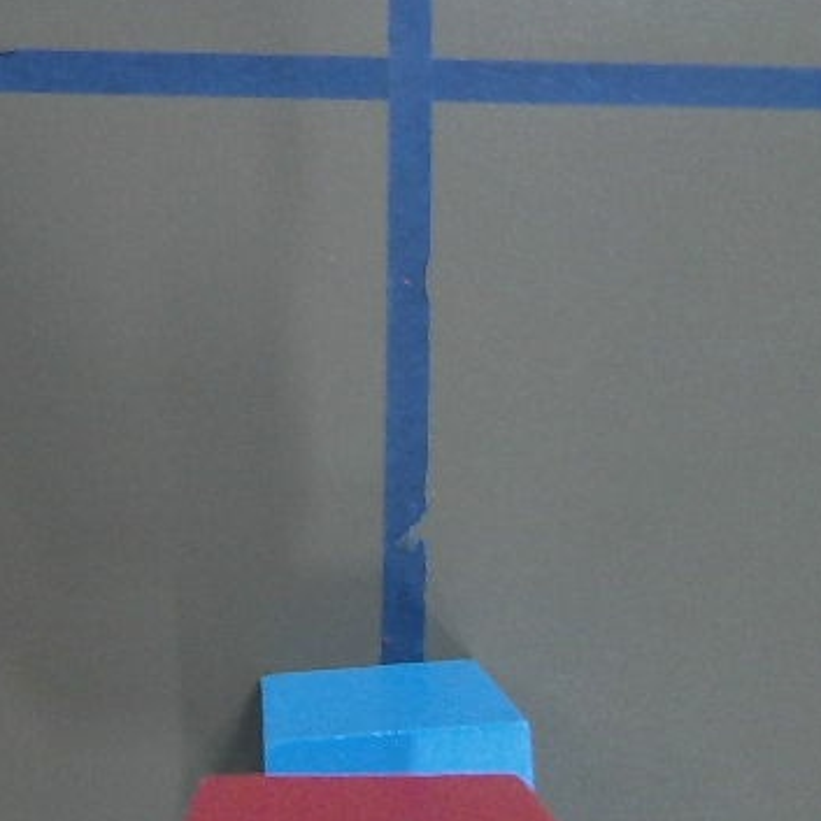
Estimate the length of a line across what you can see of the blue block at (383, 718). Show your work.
True span ≈ 5.1 cm
Endpoints: (262, 713), (532, 725)
Apparent span = √((532 − 262)² + (725 − 713)²) = 270 px
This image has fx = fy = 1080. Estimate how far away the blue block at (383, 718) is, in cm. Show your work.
Distance from the camera = focal length × true span / apparent span = 1080 × 5.1 / 270 = 20.4 cm
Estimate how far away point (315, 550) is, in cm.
24.2
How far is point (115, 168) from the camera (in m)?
0.242
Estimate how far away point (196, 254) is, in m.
0.242
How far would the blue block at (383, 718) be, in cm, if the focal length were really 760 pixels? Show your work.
Distance from the camera = focal length × true span / apparent span = 760 × 5.1 / 270 = 14.4 cm
